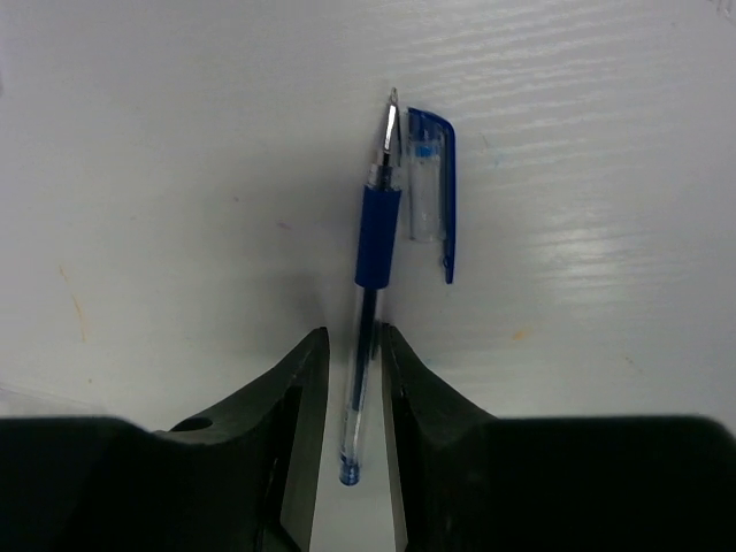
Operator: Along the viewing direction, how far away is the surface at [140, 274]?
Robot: 0.152 meters.
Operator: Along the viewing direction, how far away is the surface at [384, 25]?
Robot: 0.116 meters.
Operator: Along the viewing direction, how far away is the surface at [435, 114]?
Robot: 0.122 meters.
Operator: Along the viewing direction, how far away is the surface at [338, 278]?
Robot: 0.147 meters.
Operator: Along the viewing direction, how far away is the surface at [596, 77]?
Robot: 0.118 meters.
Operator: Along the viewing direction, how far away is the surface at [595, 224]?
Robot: 0.134 meters.
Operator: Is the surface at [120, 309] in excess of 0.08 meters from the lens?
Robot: Yes.
